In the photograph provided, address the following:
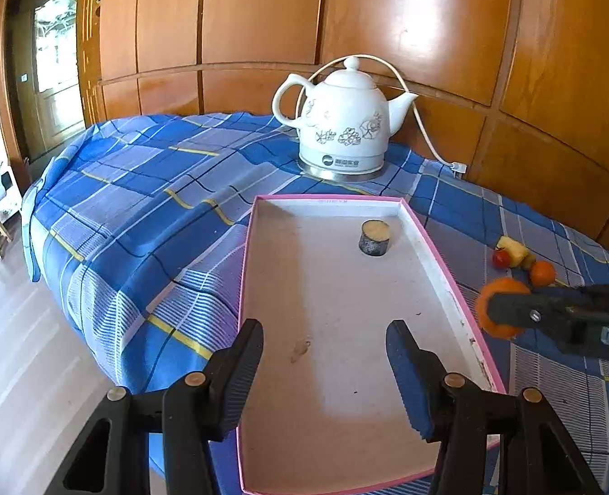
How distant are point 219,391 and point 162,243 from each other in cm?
23.5

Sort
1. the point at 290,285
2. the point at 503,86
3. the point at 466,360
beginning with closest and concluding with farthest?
the point at 466,360, the point at 290,285, the point at 503,86

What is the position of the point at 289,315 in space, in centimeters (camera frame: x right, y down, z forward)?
(-1.3, 5.8, 23.5)

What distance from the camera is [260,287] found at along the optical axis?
255 mm

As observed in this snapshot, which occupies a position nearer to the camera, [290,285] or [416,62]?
[290,285]

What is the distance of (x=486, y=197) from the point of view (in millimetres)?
442

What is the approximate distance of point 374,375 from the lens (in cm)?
19.2

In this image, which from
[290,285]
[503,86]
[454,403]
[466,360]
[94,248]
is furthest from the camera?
[503,86]

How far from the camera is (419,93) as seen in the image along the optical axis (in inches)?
18.25

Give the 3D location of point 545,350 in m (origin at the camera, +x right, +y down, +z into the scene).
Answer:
(0.258, 0.112, 0.201)

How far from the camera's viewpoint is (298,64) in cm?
54.4

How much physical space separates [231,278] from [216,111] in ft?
2.20

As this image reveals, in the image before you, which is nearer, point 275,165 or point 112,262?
point 112,262

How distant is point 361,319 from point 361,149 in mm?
269

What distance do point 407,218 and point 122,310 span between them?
0.33m

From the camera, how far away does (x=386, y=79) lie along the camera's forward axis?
481 mm

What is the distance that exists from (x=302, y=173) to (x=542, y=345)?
0.42 metres

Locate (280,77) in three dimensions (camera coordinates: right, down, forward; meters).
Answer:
(-0.063, -0.409, 0.583)

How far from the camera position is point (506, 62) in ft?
1.08

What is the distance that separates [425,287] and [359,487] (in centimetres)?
20.1

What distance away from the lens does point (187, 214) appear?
0.31m

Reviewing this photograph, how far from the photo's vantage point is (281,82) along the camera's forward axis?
0.59 meters

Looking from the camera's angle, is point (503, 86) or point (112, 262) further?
point (503, 86)
